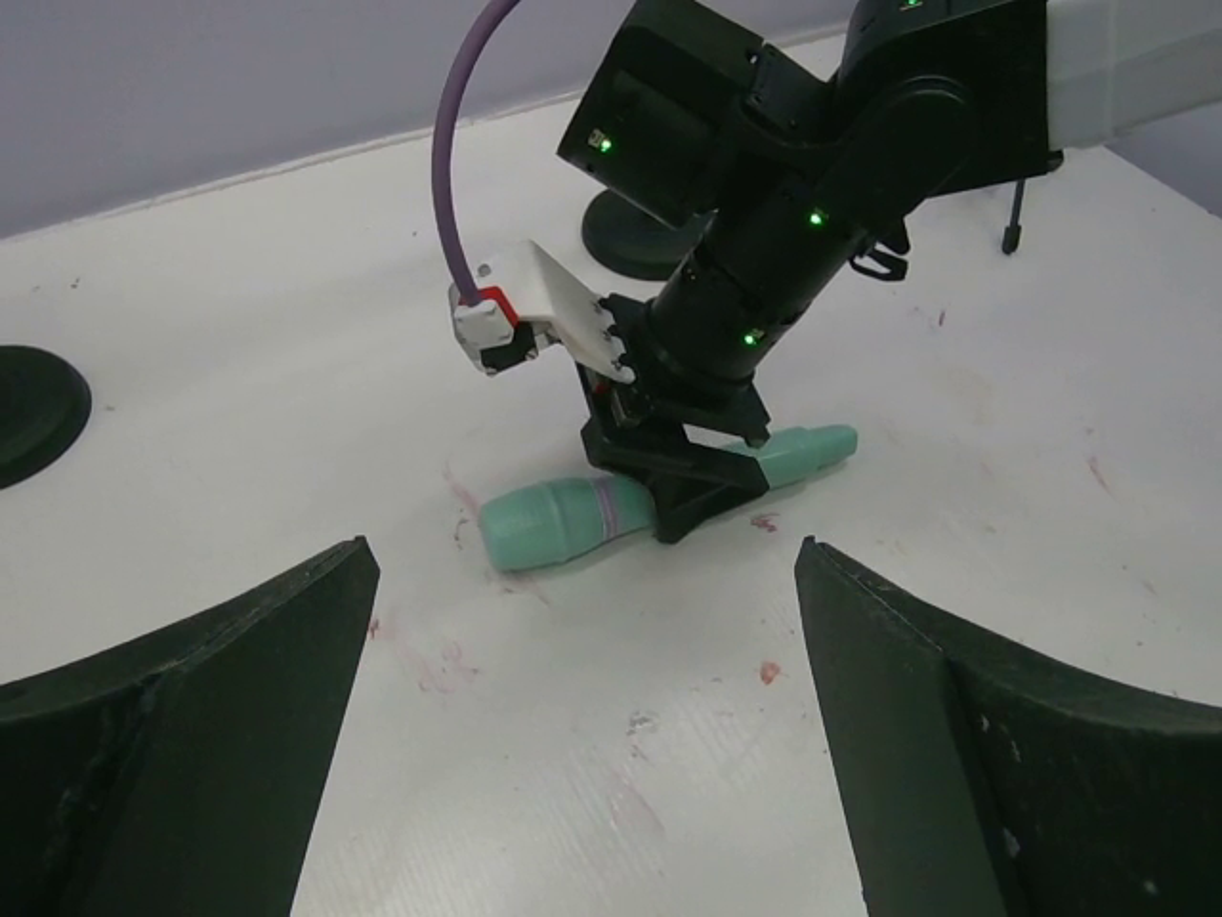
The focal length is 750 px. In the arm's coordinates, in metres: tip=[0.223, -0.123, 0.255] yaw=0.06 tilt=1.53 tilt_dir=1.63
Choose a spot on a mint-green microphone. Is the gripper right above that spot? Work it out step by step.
Mint-green microphone: at (548, 524)
Spot straight below the gripper: (570, 831)
Error right in the image ~ -0.016 m
Error up in the image ~ 0.139 m
Image right, in the arm's axes = (cos(yaw), sin(yaw)) = (cos(0.06), sin(0.06)) = (0.998, 0.060)
Image up, in the arm's axes = (-sin(yaw), cos(yaw)) = (-0.060, 0.998)
Move = error right * image right + error up * image up = -0.016 * (0.998, 0.060) + 0.139 * (-0.060, 0.998) = (-0.024, 0.138) m
Goal = tip + move = (0.223, -0.123) + (-0.024, 0.138) = (0.199, 0.015) m
Length of the move = sqrt((-0.024)**2 + 0.138**2) = 0.140 m
Lined up (within 0.02 m)? 0.140 >= 0.02, so no
